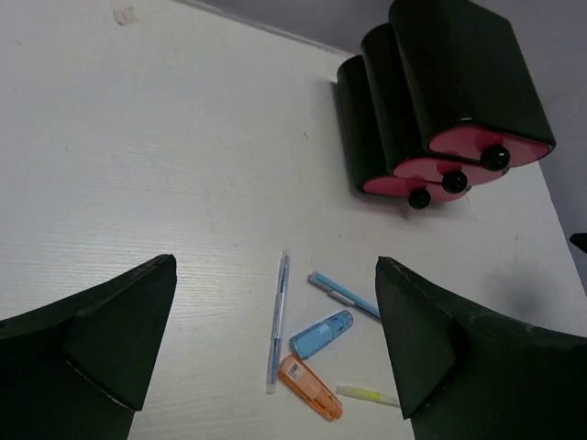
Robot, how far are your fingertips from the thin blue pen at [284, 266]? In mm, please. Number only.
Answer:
269
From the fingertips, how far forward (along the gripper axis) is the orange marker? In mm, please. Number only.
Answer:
32
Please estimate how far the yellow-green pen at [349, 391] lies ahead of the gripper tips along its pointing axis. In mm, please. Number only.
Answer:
27
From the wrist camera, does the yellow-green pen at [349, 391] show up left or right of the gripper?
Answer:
right
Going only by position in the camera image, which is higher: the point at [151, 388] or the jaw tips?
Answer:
the jaw tips
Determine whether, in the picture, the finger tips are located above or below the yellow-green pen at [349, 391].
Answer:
above
